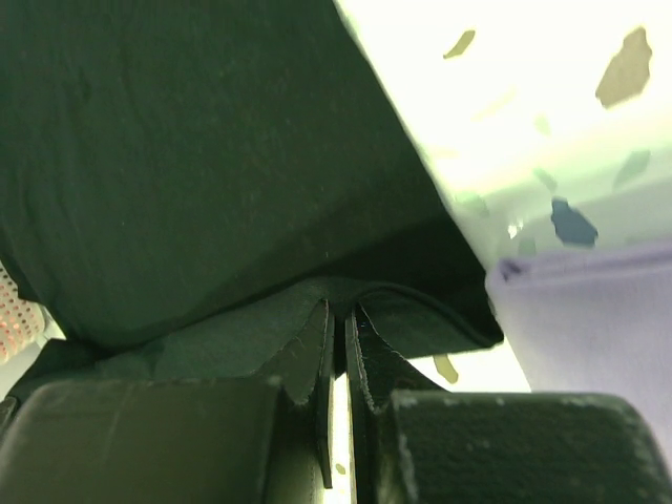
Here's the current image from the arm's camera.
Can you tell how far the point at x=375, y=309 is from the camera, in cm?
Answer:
21.4
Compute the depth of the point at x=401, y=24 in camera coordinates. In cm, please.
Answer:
15.7
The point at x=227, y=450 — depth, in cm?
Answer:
3.1
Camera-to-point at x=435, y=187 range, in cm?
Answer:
17.9
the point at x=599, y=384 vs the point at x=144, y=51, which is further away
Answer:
point at x=144, y=51
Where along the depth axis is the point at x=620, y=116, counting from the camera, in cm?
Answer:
13.2
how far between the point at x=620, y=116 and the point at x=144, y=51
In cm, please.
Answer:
24.8
